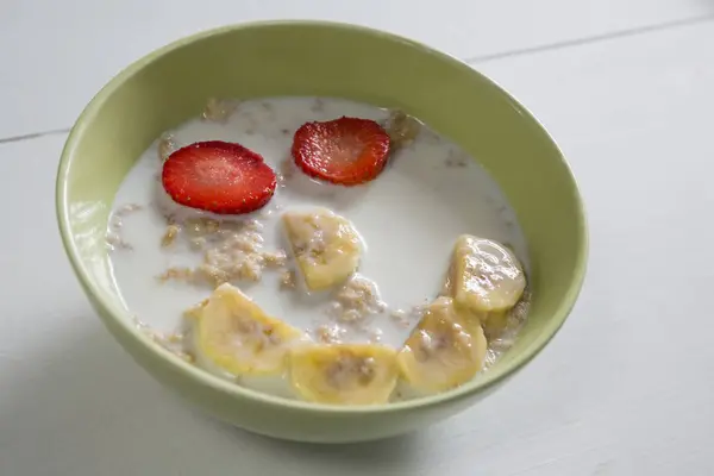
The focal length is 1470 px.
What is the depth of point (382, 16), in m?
0.56
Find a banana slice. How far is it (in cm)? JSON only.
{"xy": [240, 334], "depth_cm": 38.7}
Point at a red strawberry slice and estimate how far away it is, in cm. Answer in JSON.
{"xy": [218, 177], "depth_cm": 43.5}
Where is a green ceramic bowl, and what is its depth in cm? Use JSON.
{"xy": [318, 75], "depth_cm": 47.0}
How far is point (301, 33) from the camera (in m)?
0.46
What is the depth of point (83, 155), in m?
0.41
